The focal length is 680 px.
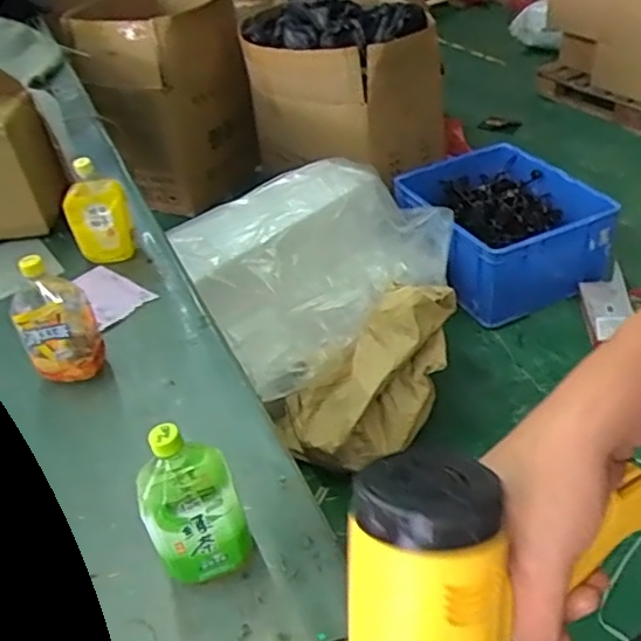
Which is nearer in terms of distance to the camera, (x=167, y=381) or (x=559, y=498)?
(x=559, y=498)

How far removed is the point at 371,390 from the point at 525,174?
114.4cm

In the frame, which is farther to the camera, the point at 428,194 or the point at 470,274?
the point at 428,194

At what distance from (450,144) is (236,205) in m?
1.09

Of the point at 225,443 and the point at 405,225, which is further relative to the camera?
the point at 405,225

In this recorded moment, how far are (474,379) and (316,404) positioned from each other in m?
0.50

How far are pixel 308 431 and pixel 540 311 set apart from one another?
2.824 feet

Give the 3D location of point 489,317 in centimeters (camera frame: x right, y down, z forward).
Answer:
(50.5, -0.9, 203.3)

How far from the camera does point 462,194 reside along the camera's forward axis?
2334mm

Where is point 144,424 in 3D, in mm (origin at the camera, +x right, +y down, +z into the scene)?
(-250, 147, 965)

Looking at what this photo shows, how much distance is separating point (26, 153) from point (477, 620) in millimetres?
1334

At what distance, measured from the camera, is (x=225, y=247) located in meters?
1.98

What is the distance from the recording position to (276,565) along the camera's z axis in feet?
2.53

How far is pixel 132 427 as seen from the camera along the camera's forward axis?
0.95 meters

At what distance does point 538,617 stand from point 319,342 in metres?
1.45

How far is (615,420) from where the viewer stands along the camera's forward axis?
336 millimetres

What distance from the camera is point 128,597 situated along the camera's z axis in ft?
2.48

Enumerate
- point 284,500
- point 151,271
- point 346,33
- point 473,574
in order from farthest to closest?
point 346,33 > point 151,271 > point 284,500 > point 473,574

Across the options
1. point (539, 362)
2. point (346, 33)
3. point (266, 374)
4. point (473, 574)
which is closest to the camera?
point (473, 574)

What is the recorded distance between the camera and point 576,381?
0.36 m

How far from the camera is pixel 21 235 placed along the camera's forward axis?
1.54m

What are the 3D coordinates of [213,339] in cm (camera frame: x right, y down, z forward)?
(-17.5, 3.1, 110.9)

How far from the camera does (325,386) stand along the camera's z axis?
1.69 m
